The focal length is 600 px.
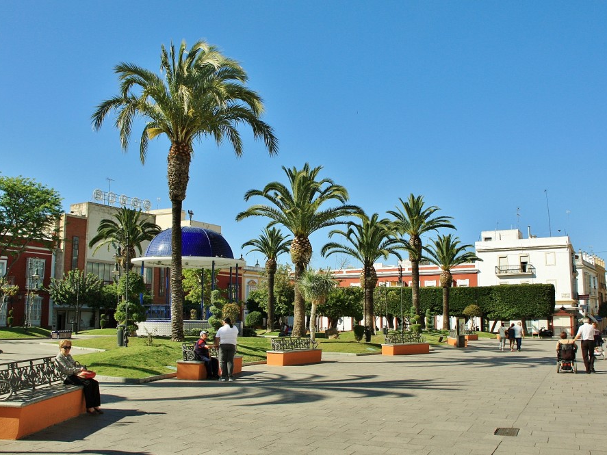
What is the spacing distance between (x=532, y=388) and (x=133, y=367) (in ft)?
31.8

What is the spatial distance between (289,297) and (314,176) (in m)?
32.2

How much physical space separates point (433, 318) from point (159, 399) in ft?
191

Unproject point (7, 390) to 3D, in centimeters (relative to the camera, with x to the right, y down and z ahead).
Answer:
(-399, 220, 806)

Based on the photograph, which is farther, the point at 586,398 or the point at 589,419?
the point at 586,398

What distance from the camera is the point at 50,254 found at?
5260 centimetres

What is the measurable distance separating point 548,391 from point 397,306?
170ft

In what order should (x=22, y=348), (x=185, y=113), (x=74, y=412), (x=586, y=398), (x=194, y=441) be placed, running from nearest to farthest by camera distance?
(x=194, y=441)
(x=74, y=412)
(x=586, y=398)
(x=185, y=113)
(x=22, y=348)

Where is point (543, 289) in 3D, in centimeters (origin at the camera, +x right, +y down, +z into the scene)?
(2291, 594, 5751)

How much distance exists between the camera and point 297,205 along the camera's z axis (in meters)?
28.4

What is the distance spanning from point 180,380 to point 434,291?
166 ft

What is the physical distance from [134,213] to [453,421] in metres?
38.1

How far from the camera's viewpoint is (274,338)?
779 inches

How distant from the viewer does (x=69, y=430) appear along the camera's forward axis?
8.33 meters

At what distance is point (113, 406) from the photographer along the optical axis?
10.6m

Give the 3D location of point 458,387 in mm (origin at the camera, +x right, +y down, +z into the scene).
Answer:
(3606, 3734, 14036)

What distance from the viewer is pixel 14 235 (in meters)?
40.0

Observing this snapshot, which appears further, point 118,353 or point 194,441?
point 118,353

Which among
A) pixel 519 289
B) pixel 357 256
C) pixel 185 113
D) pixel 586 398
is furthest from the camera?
pixel 519 289

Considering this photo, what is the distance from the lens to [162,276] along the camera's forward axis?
6295 centimetres

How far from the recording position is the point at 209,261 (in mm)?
36009

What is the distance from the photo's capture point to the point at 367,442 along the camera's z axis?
25.4 ft

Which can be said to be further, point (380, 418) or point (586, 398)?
point (586, 398)
